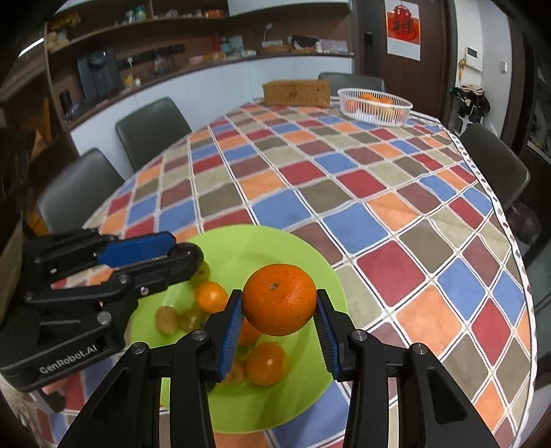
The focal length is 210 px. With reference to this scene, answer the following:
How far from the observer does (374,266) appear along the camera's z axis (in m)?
0.218

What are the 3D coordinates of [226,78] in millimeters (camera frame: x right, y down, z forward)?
(-391, -1186, 1227)

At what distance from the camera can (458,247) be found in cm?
21.8

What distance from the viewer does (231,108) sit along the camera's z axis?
4.624 feet

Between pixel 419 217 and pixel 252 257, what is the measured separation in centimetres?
24.1

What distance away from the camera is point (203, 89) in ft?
3.537

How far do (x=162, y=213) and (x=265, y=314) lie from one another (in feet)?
1.001

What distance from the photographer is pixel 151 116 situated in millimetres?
778

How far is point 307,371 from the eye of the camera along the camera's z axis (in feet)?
0.470

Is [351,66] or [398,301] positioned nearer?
[398,301]

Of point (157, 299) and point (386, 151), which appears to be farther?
point (386, 151)

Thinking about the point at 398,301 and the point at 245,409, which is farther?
the point at 398,301

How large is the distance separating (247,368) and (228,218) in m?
0.204

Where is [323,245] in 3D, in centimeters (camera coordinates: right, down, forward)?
(5.2, 0.9, 24.6)

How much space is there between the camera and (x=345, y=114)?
23.00 inches

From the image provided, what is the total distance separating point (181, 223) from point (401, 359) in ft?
1.026

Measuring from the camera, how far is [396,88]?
1.435 meters

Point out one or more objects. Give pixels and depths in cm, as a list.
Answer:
- plate [248, 248]: 23.5 cm
- orange [279, 299]: 9.8 cm
- checkered tablecloth [344, 179]: 33.1 cm
- plum [191, 253]: 13.2 cm
- wicker box [296, 92]: 64.8 cm
